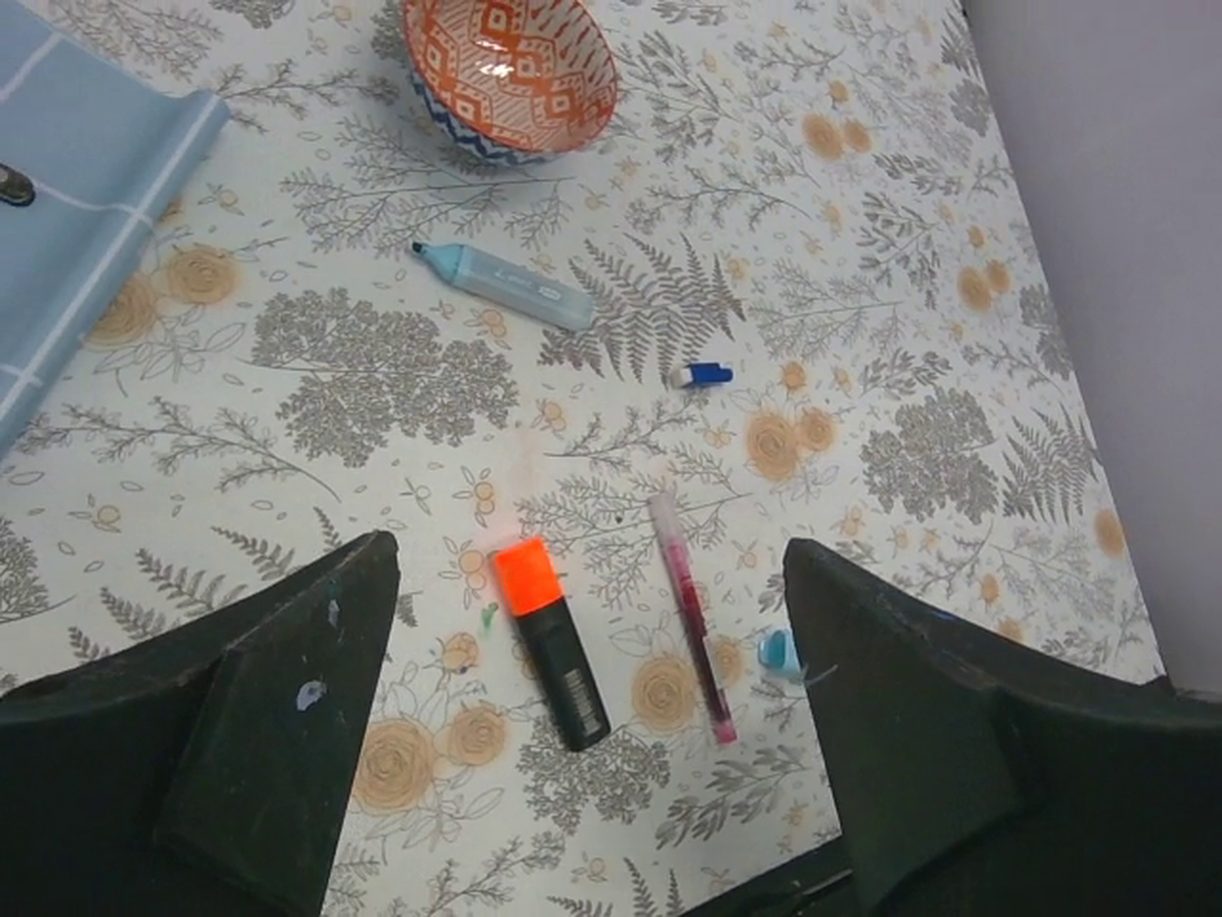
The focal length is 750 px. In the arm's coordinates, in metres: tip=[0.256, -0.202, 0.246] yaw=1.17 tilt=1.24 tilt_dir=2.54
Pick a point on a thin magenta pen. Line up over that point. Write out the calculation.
Thin magenta pen: pixel (663, 514)
Where the gripper would land: (352, 636)
Offset right in the image ≈ 0.160 m
Offset up in the image ≈ 0.072 m
Image right, in the arm's axes = (cos(yaw), sin(yaw)) = (cos(1.17), sin(1.17)) = (0.390, 0.921)
Image up, in the arm's axes = (-sin(yaw), cos(yaw)) = (-0.921, 0.390)
Move = offset right · image right + offset up · image up = 0.160 · (0.390, 0.921) + 0.072 · (-0.921, 0.390) = (-0.004, 0.175) m
Target = tip + move = (0.256, -0.202) + (-0.004, 0.175) = (0.252, -0.027) m
Distance to move = √((-0.004)² + 0.175²) = 0.175 m
Already lined up (within 0.02 m)? 0.175 ≥ 0.02, so no
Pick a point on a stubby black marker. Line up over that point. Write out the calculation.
Stubby black marker: pixel (531, 591)
Where the gripper would land: (352, 636)
Offset right in the image ≈ 0.080 m
Offset up in the image ≈ 0.024 m
Image right, in the arm's axes = (cos(yaw), sin(yaw)) = (cos(1.17), sin(1.17)) = (0.390, 0.921)
Image up, in the arm's axes = (-sin(yaw), cos(yaw)) = (-0.921, 0.390)
Move = offset right · image right + offset up · image up = 0.080 · (0.390, 0.921) + 0.024 · (-0.921, 0.390) = (0.009, 0.083) m
Target = tip + move = (0.256, -0.202) + (0.009, 0.083) = (0.265, -0.119) m
Distance to move = √(0.009² + 0.083²) = 0.083 m
Already lined up (within 0.02 m)? 0.083 ≥ 0.02, so no
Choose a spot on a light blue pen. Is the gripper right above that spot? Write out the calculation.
Light blue pen: pixel (468, 268)
Where the gripper would land: (352, 636)
Offset right in the image ≈ 0.036 m
Offset up in the image ≈ 0.188 m
Image right, in the arm's axes = (cos(yaw), sin(yaw)) = (cos(1.17), sin(1.17)) = (0.390, 0.921)
Image up, in the arm's axes = (-sin(yaw), cos(yaw)) = (-0.921, 0.390)
Move = offset right · image right + offset up · image up = 0.036 · (0.390, 0.921) + 0.188 · (-0.921, 0.390) = (-0.159, 0.106) m
Target = tip + move = (0.256, -0.202) + (-0.159, 0.106) = (0.097, -0.096) m
Distance to move = √((-0.159)² + 0.106²) = 0.191 m
Lined up (within 0.02 m)? 0.191 ≥ 0.02, so no
